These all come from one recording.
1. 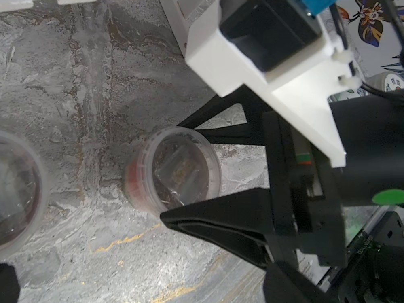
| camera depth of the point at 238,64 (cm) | 12 |
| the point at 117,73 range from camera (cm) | 25 |
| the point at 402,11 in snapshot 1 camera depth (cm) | 58 |
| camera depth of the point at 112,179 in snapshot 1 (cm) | 23 |
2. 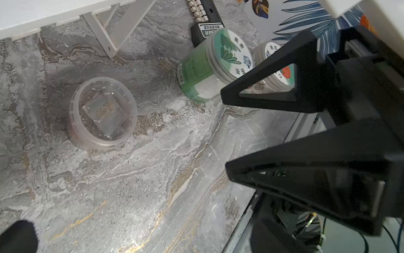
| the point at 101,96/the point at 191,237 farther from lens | point at 191,237 |
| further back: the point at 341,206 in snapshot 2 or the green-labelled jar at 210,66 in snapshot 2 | green-labelled jar at 210,66 in snapshot 2 |
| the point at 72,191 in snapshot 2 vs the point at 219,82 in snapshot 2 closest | point at 72,191 in snapshot 2 |
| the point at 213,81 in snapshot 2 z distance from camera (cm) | 35 |
